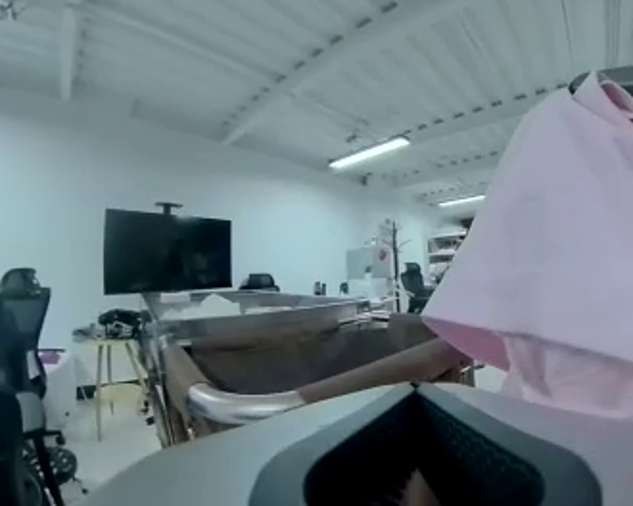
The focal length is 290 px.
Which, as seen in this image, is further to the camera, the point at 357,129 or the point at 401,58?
the point at 357,129

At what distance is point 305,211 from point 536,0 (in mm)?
3720

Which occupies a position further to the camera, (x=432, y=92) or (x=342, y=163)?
(x=342, y=163)

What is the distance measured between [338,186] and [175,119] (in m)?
2.58

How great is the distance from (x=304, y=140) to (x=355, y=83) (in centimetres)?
148.2

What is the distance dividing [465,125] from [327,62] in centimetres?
193.1

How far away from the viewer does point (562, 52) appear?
5.223 ft

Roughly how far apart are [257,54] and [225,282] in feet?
7.24

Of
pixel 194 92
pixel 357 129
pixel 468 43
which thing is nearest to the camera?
pixel 468 43

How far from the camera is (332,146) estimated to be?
4.12 m

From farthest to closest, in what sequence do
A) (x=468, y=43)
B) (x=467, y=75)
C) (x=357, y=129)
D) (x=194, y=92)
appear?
(x=357, y=129) > (x=194, y=92) > (x=467, y=75) > (x=468, y=43)

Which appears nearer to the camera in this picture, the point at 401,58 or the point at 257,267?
the point at 401,58

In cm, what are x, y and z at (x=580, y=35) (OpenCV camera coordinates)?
(199.1, -183.1, 133.3)

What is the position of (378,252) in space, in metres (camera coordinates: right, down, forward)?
(0.894, -0.010, 4.198)

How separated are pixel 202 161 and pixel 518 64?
355.4 centimetres

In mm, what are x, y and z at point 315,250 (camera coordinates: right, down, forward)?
(-18, -42, 4431)

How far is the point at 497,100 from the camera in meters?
2.56

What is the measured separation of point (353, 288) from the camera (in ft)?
13.48

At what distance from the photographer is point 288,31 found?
77.67 inches

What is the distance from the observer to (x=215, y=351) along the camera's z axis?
0.49 m

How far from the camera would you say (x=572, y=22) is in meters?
1.24

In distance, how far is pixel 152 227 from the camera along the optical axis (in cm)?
272.4

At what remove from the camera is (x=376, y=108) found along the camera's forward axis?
3.06 m
